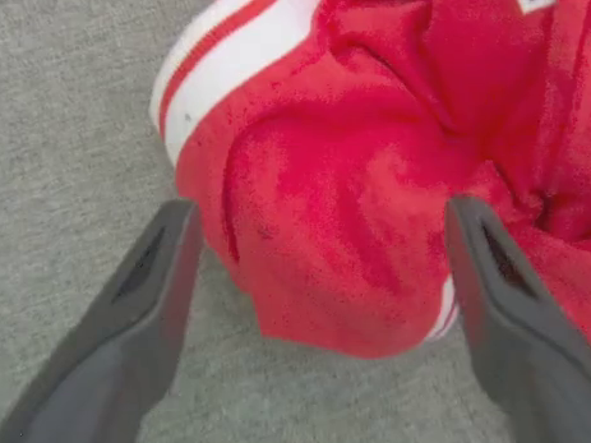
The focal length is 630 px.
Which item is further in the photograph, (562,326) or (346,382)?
(346,382)

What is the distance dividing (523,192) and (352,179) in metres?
0.034

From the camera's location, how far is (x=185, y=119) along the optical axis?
121mm

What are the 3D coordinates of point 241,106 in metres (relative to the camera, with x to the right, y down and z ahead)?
(-0.010, -0.022, 0.115)

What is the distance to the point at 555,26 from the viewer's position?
4.25 inches

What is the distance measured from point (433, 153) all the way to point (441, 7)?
0.099 ft

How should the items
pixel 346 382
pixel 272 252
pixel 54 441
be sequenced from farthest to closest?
pixel 346 382
pixel 272 252
pixel 54 441

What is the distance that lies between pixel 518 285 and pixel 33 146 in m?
0.119

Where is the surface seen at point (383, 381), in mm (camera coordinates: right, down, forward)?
(21, 38, 151)

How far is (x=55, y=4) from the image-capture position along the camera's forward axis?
0.164 m

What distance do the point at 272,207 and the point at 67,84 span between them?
77mm

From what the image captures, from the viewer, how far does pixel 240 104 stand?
116 mm

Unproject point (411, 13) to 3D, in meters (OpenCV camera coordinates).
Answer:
(0.025, -0.045, 0.131)

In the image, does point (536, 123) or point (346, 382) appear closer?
point (536, 123)

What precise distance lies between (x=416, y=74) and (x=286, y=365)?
0.239 ft

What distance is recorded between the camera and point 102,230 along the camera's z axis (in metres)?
0.149

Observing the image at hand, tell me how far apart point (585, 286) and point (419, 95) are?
0.170 feet

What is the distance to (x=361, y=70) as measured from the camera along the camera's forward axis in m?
0.128

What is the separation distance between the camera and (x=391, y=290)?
0.115 metres

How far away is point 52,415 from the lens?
70 mm

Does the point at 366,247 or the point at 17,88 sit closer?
the point at 366,247

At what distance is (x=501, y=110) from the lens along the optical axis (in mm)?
124

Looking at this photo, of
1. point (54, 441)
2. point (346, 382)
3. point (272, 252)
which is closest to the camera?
point (54, 441)
